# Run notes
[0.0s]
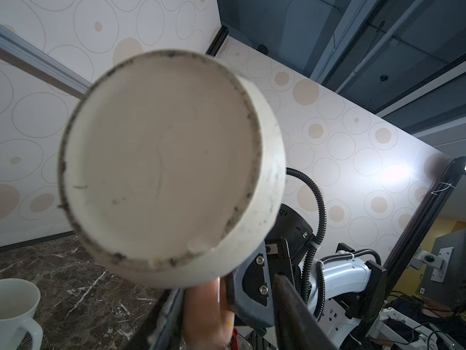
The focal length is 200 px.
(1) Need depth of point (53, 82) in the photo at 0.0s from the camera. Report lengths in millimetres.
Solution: 403 mm.
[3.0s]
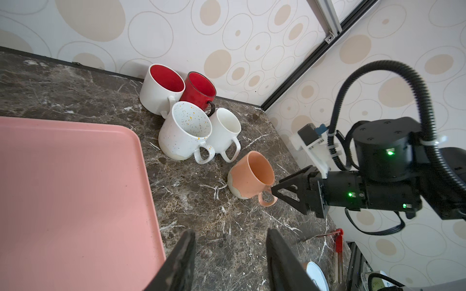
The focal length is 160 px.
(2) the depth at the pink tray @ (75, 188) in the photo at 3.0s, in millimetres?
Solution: The pink tray @ (75, 188) in the photo at 3.0s sits about 232 mm away.
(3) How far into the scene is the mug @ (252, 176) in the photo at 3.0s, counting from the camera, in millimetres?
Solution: I'd estimate 358 mm.
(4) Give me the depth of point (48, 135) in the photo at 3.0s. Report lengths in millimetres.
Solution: Estimated at 244 mm.
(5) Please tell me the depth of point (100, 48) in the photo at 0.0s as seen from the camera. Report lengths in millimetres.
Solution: Around 448 mm.
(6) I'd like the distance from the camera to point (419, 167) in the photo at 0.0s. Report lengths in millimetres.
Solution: Looks like 751 mm.
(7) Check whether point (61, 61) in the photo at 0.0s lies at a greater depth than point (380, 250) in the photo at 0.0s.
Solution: no
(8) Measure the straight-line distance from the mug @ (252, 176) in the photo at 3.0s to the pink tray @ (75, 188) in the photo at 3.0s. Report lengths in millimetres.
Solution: It's about 296 mm.
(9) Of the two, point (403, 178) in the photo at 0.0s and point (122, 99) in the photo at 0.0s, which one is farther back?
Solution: Point (403, 178) in the photo at 0.0s is more distant.
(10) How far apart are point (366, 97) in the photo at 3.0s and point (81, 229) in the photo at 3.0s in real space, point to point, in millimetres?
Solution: Straight line: 899 mm.
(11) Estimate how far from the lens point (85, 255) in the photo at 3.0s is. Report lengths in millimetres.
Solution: Close to 205 mm.
